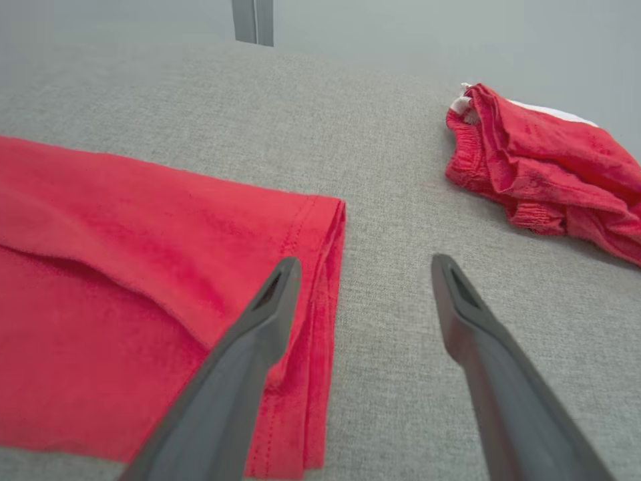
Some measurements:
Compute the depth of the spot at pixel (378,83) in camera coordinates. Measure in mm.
327 mm
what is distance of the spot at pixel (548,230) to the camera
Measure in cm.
19.7 cm
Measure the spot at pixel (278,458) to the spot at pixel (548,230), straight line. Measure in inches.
7.8 in
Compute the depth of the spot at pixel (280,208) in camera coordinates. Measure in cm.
17.3 cm
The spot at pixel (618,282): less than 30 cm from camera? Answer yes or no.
yes
